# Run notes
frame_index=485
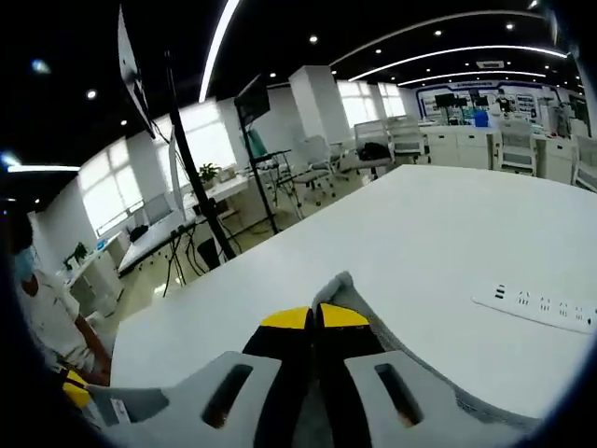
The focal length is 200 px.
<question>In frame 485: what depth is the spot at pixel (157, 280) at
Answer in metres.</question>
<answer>2.05</answer>
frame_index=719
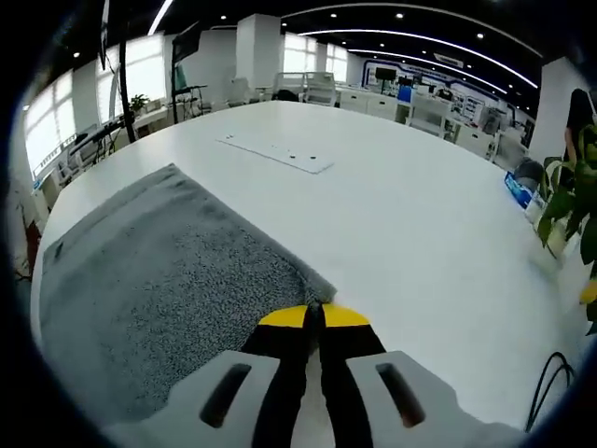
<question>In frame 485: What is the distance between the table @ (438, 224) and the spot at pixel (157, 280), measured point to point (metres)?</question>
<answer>3.05</answer>
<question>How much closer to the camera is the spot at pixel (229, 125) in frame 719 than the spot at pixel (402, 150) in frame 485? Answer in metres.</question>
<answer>1.77</answer>
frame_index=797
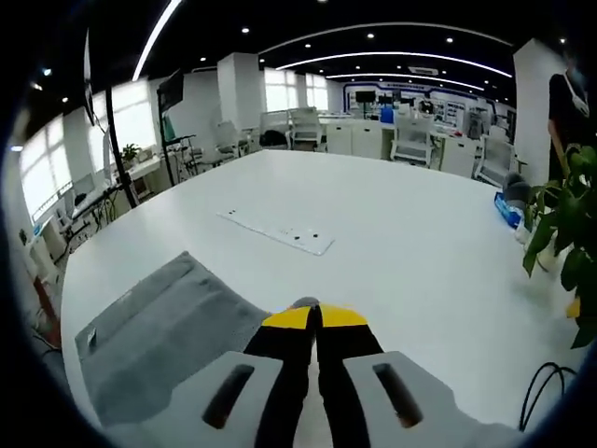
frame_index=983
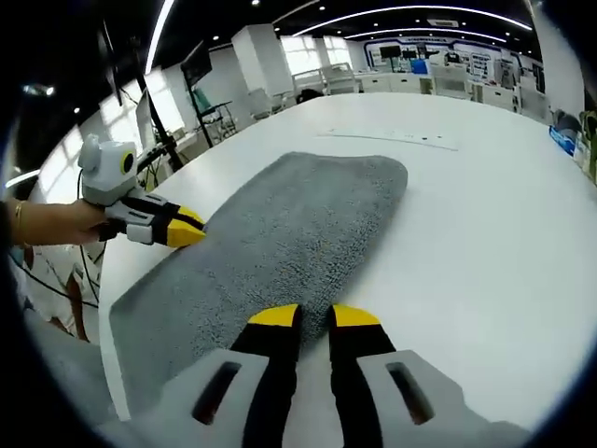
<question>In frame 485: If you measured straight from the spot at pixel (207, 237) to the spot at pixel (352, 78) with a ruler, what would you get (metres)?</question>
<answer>5.67</answer>
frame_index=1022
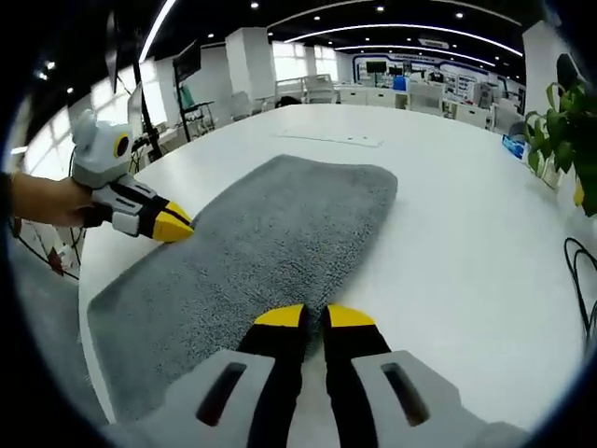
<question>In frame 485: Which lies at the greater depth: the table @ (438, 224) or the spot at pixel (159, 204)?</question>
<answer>spot at pixel (159, 204)</answer>
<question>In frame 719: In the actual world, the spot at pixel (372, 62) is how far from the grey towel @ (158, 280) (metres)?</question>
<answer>7.81</answer>
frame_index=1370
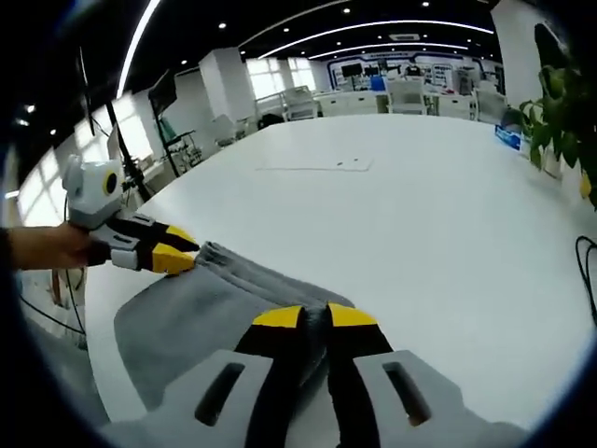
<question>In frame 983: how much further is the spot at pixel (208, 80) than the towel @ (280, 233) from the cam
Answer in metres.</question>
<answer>3.34</answer>
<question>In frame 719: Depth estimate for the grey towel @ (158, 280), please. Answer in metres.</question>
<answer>0.12</answer>
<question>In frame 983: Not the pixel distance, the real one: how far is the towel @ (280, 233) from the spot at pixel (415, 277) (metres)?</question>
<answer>0.11</answer>
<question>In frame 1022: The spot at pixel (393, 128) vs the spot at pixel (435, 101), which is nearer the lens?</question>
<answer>spot at pixel (393, 128)</answer>
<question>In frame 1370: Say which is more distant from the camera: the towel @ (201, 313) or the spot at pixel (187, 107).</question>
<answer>spot at pixel (187, 107)</answer>
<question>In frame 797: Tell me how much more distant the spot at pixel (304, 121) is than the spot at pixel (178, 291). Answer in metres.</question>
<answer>2.40</answer>
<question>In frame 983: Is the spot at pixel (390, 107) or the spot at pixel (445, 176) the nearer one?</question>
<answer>spot at pixel (445, 176)</answer>
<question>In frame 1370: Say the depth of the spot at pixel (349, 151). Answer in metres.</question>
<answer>0.43</answer>
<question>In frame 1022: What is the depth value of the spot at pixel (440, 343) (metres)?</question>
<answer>0.09</answer>
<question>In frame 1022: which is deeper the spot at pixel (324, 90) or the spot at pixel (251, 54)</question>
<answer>spot at pixel (251, 54)</answer>
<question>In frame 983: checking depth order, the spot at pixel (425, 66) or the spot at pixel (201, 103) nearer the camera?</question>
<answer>spot at pixel (201, 103)</answer>
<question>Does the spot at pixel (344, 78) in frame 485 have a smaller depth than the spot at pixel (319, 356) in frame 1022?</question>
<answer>no</answer>
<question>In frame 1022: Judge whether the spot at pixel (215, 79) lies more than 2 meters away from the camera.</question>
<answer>yes</answer>
